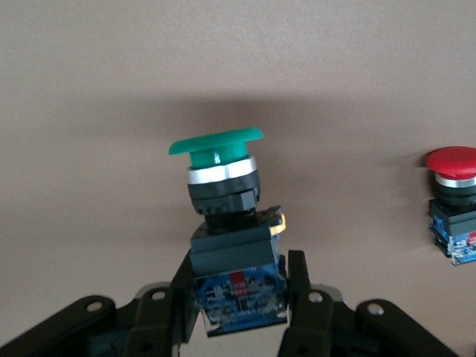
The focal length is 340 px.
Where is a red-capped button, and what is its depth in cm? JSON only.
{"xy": [456, 162], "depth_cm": 22.9}
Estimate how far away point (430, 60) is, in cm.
23.5
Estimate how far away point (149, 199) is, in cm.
25.1
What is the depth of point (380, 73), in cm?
23.6
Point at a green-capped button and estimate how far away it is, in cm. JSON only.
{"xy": [210, 151], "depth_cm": 13.9}
